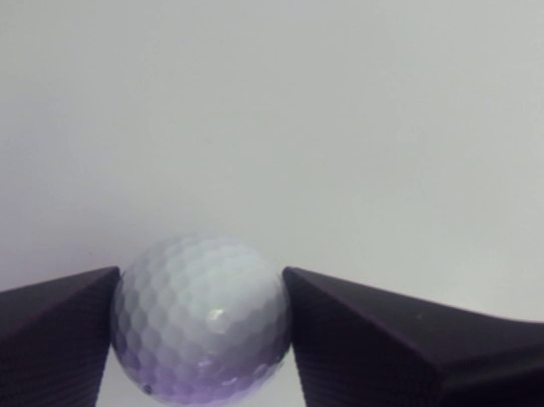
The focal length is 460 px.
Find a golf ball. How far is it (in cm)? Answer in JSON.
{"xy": [198, 322], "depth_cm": 10.4}
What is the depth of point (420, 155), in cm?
23.2
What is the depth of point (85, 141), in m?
0.251
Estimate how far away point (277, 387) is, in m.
0.197
